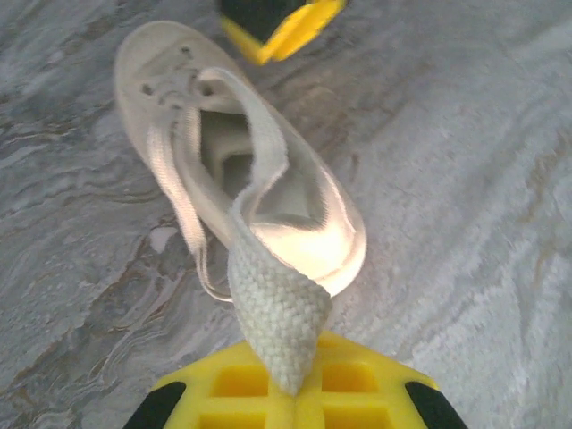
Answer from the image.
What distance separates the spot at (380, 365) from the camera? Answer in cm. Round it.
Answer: Maybe 7 cm.
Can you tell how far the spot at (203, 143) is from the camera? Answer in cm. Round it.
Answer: The depth is 20 cm.
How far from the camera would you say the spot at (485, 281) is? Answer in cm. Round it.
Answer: 21 cm, roughly.
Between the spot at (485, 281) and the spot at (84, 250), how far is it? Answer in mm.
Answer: It's about 279 mm.
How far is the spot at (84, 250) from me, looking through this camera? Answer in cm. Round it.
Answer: It's 26 cm away.
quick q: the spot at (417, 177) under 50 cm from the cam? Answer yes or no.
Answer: yes
